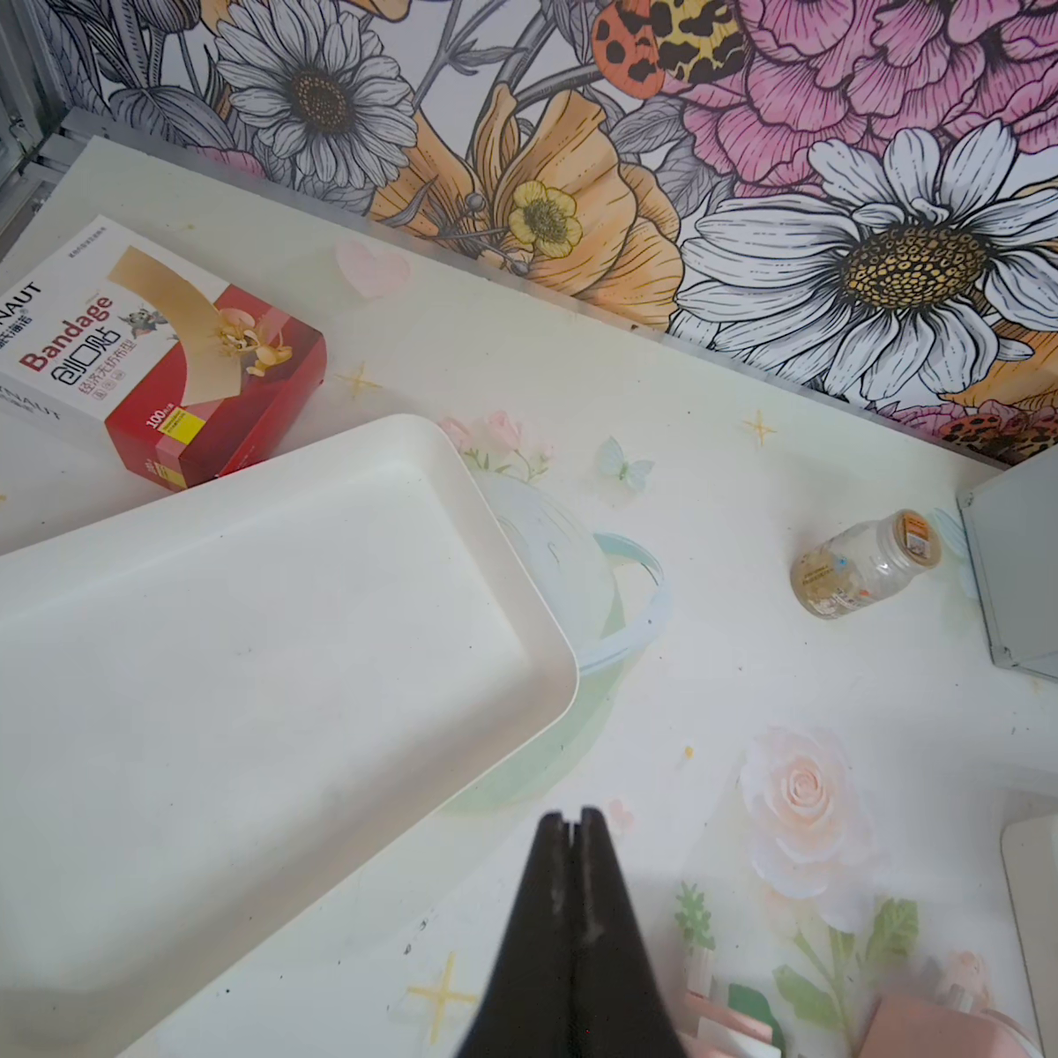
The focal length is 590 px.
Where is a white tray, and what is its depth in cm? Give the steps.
Pixel: (139, 725)
Endpoints: (123, 514), (273, 931)
Apparent span = sqrt((273 - 123)^2 + (931 - 514)^2) = 443 px
Physical span ≈ 19.1 cm
Distance = focal length * physical span / apparent span = 590 * 19.1 / 443 = 25.4 cm
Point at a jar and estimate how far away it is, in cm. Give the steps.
Pixel: (874, 556)
Endpoints: (798, 597), (933, 530)
Apparent span = sqrt((933 - 798)^2 + (597 - 530)^2) = 151 px
Physical span ≈ 10.2 cm
Distance = focal length * physical span / apparent span = 590 * 10.2 / 151 = 39.9 cm
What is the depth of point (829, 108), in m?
0.383
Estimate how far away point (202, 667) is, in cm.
29.4
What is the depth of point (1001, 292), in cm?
48.1
